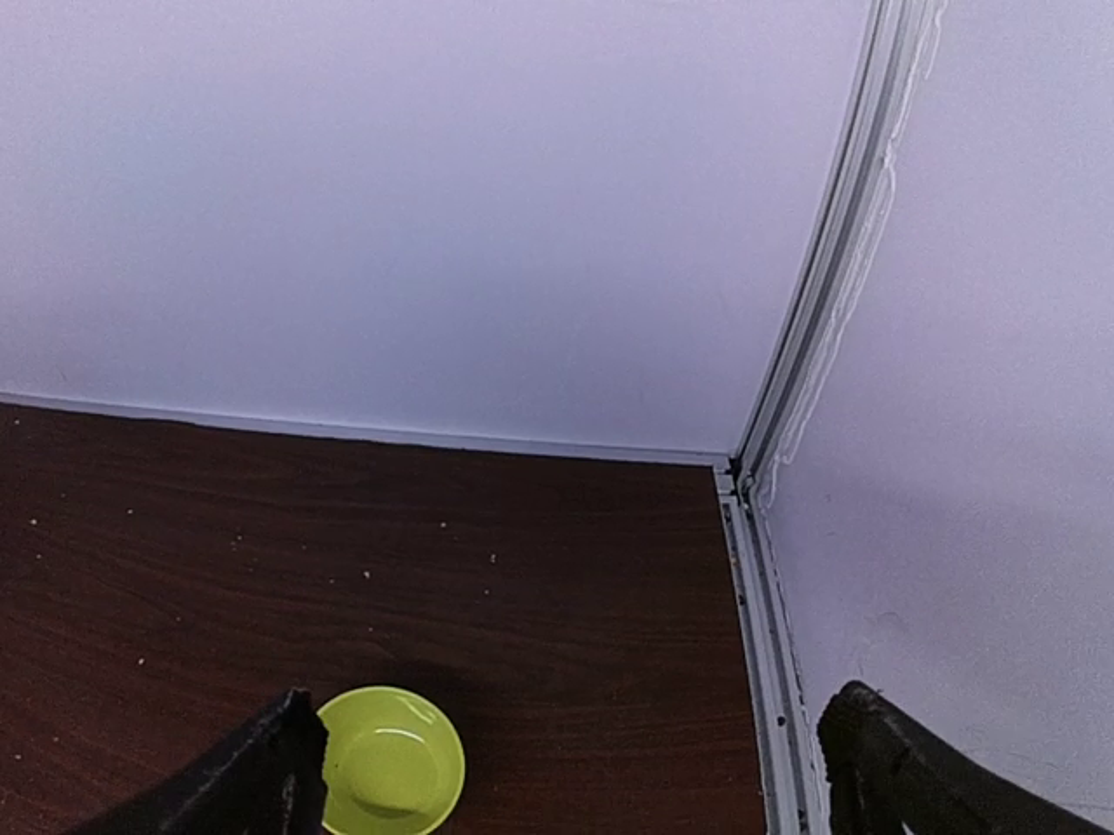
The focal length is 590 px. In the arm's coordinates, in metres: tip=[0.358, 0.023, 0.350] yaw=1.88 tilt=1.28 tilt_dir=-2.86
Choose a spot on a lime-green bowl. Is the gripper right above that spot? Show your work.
Lime-green bowl: pixel (392, 755)
Going straight down, the gripper lands: below the image
Gap right in the image ≈ -0.101 m
Gap up in the image ≈ 0.083 m
Image right, in the arm's axes = (cos(yaw), sin(yaw)) = (cos(1.88), sin(1.88)) = (-0.304, 0.953)
Image up, in the arm's axes = (-sin(yaw), cos(yaw)) = (-0.953, -0.304)
Move = gap right × image right + gap up × image up = -0.101 × (-0.304, 0.953) + 0.083 × (-0.953, -0.304) = (-0.048, -0.121) m
New position = tip + move = (0.358, 0.023) + (-0.048, -0.121) = (0.310, -0.098) m
Distance to move = √((-0.048)² + (-0.121)²) = 0.130 m
Lined up (within 0.02 m)? 0.130 ≥ 0.02, so no
